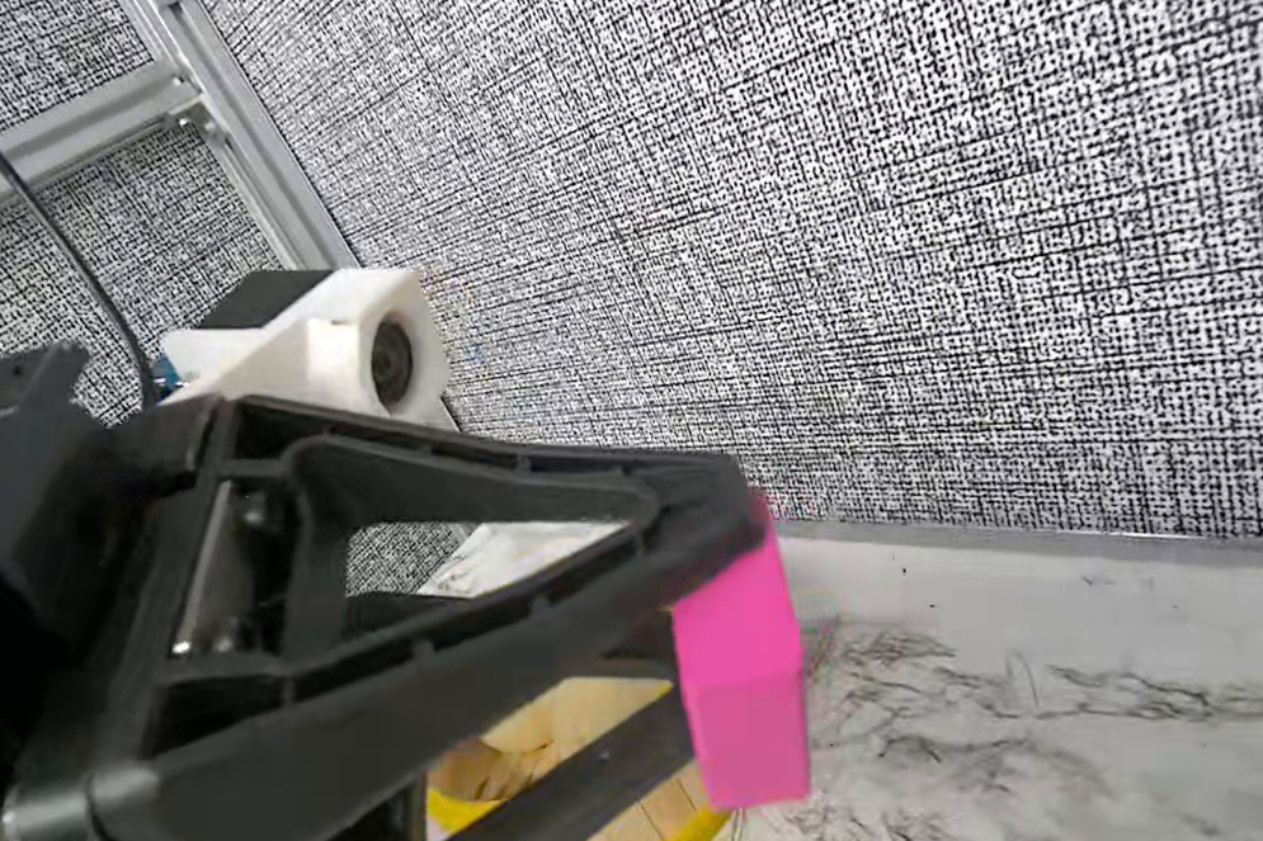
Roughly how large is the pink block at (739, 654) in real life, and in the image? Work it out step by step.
Real size ≈ 3.1 cm
Opposite edges: (727, 570), (763, 805)
Apparent size = √((763 - 727)² + (805 - 570)²) = 238 px
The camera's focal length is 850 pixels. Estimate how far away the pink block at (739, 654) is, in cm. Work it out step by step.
Distance from the camera = focal length × real size / apparent size = 850 × 3.1 / 238 = 11.1 cm
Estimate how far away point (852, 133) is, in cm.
39.1
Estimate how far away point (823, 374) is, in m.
0.482
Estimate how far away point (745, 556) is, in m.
0.114
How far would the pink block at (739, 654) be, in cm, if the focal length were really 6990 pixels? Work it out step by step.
Distance from the camera = focal length × real size / apparent size = 6990 × 3.1 / 238 = 91.0 cm
